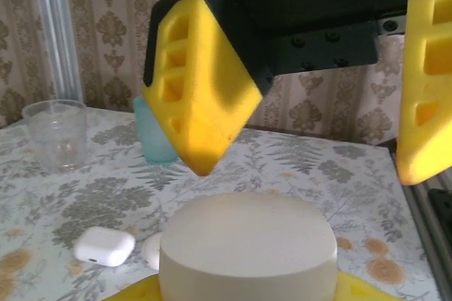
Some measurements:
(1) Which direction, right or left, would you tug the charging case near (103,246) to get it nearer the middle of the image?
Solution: right
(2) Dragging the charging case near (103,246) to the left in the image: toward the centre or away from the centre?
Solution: away from the centre
